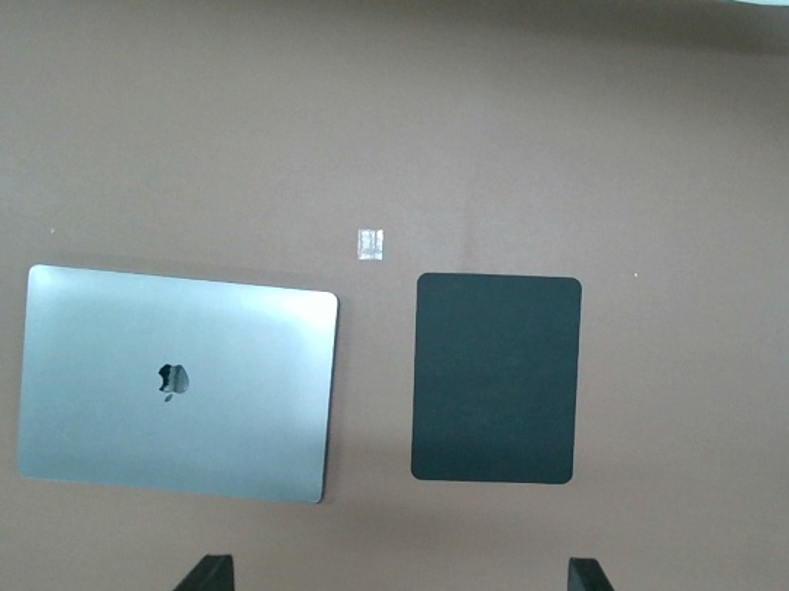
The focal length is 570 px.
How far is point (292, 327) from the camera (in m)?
0.553
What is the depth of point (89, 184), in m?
0.552
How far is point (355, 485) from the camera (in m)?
0.570
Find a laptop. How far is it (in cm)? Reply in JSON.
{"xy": [165, 383], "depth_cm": 55.4}
